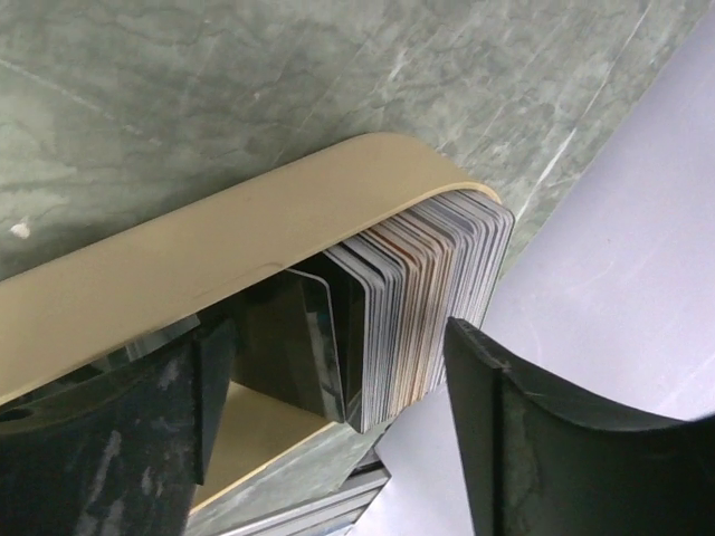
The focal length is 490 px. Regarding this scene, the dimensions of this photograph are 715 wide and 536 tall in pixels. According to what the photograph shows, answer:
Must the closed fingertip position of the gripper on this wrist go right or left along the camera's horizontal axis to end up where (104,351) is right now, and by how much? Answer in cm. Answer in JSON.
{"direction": "left", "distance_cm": 4.9}

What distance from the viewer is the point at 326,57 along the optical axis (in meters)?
0.14

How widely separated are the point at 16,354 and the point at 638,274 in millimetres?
326

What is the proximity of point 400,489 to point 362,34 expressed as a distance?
398mm

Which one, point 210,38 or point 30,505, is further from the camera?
point 210,38

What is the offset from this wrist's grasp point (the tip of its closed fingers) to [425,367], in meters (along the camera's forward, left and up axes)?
(0.024, -0.030, -0.018)

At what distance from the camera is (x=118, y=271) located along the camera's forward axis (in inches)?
4.76

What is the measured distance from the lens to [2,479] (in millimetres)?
54

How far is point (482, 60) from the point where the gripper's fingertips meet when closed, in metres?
0.11

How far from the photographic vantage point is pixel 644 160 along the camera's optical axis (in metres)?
0.31

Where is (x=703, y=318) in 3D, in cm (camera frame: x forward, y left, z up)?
(28.4, -20.4, -3.0)

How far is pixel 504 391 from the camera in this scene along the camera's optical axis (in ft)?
0.29

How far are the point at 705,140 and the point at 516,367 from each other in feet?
0.90

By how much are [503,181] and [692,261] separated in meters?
0.14

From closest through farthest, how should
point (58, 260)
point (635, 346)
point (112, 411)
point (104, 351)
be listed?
1. point (112, 411)
2. point (104, 351)
3. point (58, 260)
4. point (635, 346)

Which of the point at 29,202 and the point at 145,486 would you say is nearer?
the point at 145,486

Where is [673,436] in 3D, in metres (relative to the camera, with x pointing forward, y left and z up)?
(0.045, -0.029, -0.016)

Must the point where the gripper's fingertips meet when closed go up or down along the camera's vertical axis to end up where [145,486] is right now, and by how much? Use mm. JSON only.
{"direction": "down", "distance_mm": 22}

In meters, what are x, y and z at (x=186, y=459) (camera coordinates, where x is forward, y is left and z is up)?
(0.108, 0.038, -0.043)

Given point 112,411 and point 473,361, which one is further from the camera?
point 473,361

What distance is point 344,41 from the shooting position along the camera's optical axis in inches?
5.56

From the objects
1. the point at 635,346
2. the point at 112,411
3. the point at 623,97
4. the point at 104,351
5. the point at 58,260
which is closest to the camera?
the point at 112,411

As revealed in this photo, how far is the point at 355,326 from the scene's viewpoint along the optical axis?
0.14 meters

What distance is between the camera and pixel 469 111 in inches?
7.51

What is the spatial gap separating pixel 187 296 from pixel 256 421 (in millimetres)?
95

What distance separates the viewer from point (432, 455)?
0.41 meters

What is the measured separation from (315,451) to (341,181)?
0.749ft
